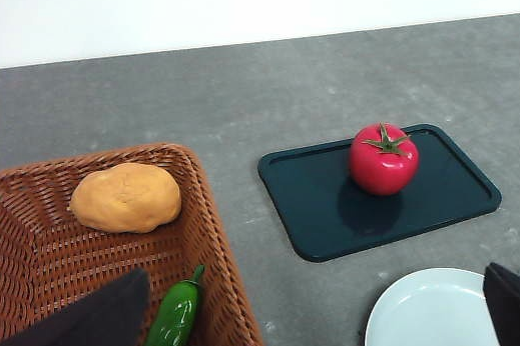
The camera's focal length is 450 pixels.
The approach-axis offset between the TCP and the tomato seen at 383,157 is 36.4 cm.
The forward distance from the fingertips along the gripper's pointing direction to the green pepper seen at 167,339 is 17.3 cm.
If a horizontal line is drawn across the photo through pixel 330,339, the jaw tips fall above it.
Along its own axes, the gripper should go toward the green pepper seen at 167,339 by 11.4 cm to the left and 17.0 cm down.
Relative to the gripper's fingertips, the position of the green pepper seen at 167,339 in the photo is lower.
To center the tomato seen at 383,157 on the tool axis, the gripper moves 7.0 cm to the right and 9.0 cm down.
